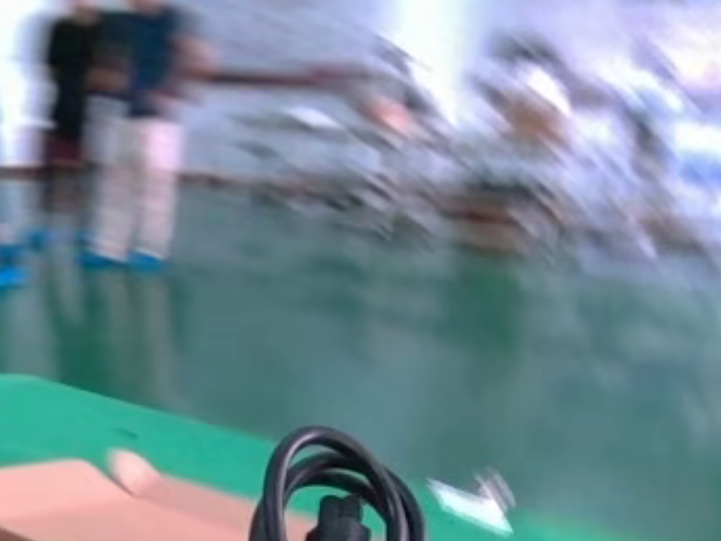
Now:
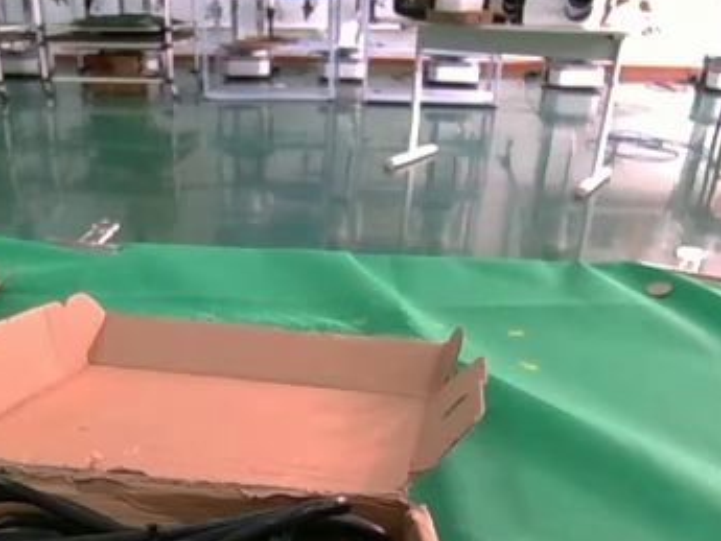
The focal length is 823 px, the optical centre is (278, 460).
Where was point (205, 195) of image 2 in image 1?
[562, 370]
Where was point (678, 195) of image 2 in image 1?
out of view
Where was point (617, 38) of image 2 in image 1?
out of view
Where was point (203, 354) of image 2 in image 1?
out of view
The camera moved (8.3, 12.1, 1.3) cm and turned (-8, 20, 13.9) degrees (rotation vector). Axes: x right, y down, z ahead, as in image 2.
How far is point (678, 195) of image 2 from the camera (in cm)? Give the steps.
In image 1: out of view, so can't triangulate
Estimated depth ≈ 310.8 cm
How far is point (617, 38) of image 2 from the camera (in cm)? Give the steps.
In image 1: out of view, so can't triangulate
Estimated depth ≈ 278.0 cm
